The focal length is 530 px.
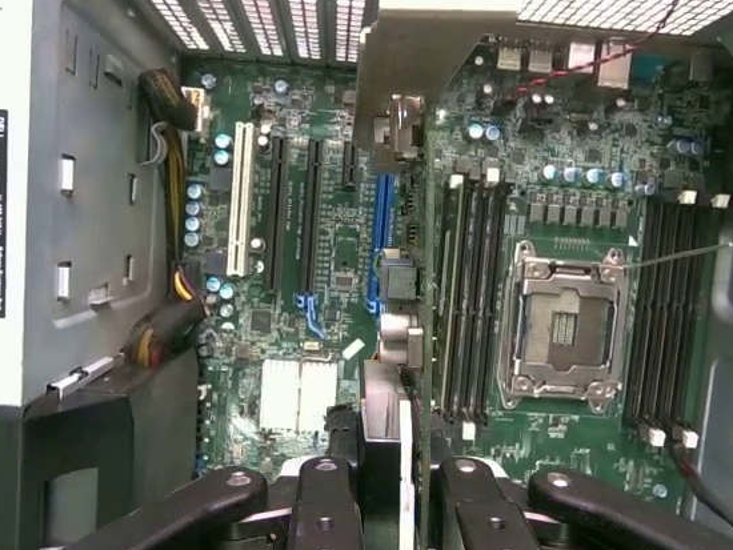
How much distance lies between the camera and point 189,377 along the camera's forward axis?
27.6 centimetres

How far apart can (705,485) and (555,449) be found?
9.1cm

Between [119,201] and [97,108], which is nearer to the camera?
[97,108]

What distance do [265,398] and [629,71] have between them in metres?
0.285

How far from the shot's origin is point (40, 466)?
0.170m

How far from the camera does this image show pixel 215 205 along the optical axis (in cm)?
30.2

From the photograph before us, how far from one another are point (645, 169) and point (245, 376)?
270 millimetres

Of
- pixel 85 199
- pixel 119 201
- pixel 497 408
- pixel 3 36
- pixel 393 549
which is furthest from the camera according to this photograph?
pixel 497 408

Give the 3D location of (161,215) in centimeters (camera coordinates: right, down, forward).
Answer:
(-11.4, -3.3, 28.8)

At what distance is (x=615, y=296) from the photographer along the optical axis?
0.317 meters

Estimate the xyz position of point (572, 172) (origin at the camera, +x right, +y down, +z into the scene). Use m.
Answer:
(0.120, -0.060, 0.307)

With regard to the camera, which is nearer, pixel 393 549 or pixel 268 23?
pixel 393 549

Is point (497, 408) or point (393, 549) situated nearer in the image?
point (393, 549)

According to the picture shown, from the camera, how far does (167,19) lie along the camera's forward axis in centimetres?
24.5

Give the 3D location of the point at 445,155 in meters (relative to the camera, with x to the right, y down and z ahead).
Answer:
(0.046, -0.070, 0.309)

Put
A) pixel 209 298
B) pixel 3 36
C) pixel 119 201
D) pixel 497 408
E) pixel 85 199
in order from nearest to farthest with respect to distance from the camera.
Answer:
pixel 3 36, pixel 85 199, pixel 119 201, pixel 209 298, pixel 497 408

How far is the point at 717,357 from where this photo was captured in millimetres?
320

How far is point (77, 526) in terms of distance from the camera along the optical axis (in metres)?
0.183

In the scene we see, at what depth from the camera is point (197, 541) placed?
3.52 inches

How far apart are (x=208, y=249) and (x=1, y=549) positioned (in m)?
0.175

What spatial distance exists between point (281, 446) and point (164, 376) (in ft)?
0.345

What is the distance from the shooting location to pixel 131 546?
0.079m

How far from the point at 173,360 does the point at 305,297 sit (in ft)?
0.268
